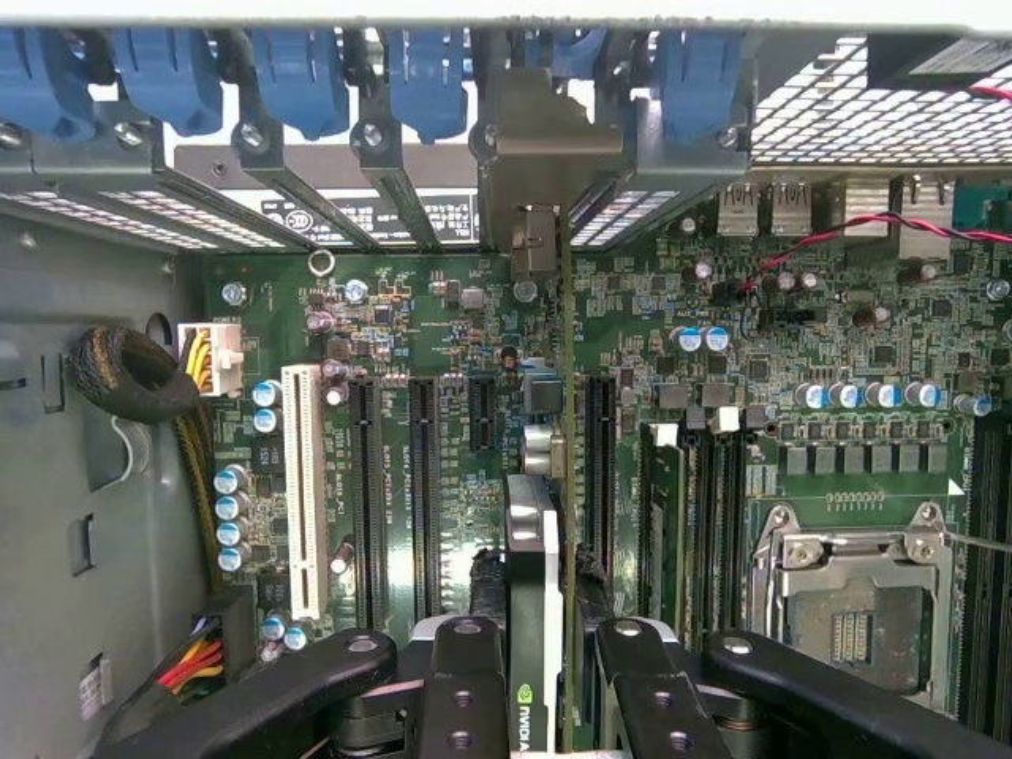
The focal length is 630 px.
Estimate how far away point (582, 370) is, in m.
0.22
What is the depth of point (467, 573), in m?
0.22
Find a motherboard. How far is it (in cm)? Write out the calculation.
Pixel: (778, 426)
Edges: (216, 430), (992, 480)
Span in pixels = sqrt((992 - 216)^2 + (480 - 430)^2) = 778 px
Real span ≈ 28.0 cm
Depth = focal length * real span / span in pixels = 630 * 28.0 / 778 = 22.7 cm
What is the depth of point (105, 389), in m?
0.15
